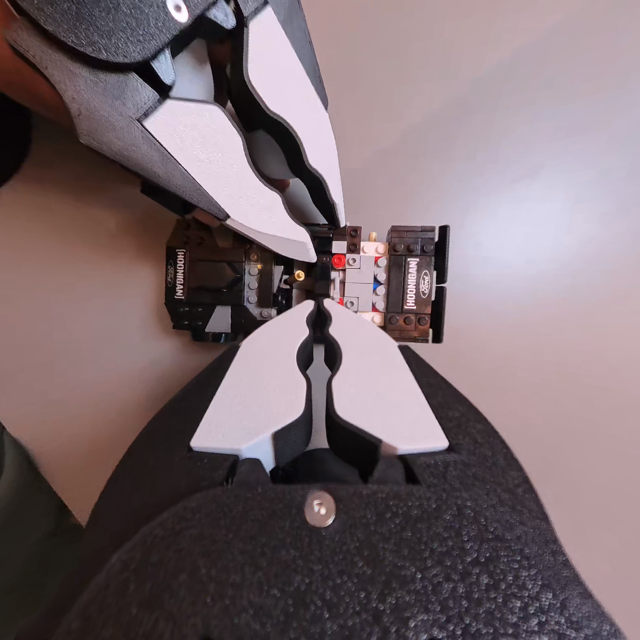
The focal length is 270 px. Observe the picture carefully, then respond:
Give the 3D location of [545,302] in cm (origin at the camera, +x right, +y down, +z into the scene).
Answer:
(14.4, -1.1, 17.2)

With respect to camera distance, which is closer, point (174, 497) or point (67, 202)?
point (174, 497)

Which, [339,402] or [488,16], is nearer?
[339,402]

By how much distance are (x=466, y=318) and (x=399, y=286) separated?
0.195 feet

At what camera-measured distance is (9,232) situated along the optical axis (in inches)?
7.41

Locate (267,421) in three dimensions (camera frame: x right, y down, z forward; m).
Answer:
(-0.013, 0.026, 0.069)

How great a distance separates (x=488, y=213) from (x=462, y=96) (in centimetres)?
7.4

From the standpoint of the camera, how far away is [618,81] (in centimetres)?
16.2

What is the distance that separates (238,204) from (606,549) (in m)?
0.309

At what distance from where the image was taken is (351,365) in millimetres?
87

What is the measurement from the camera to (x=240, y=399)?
0.076 m

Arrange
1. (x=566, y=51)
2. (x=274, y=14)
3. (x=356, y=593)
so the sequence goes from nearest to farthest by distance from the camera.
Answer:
(x=356, y=593) → (x=274, y=14) → (x=566, y=51)

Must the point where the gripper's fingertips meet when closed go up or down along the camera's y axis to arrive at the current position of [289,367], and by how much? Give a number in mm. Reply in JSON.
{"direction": "down", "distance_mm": 23}

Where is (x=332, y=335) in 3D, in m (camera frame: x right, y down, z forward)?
(0.005, 0.006, 0.101)

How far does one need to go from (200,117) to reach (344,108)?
11.1 centimetres

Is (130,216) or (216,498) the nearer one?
(216,498)

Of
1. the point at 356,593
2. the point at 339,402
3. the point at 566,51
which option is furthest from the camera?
the point at 566,51

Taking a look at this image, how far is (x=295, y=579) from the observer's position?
4.1cm

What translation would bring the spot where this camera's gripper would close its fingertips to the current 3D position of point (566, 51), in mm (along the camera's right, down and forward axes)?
(150, -155, 19)

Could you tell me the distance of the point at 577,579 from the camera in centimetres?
4.5

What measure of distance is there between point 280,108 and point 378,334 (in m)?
0.104

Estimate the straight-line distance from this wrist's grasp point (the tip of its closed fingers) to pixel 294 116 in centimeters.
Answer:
8.6

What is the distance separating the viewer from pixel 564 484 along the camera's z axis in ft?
0.581

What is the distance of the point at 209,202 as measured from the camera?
11.0 centimetres

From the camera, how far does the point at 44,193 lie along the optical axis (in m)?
0.186

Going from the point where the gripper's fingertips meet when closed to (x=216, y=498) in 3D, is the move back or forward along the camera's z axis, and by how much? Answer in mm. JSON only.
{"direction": "back", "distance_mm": 93}

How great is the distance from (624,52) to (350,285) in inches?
8.54
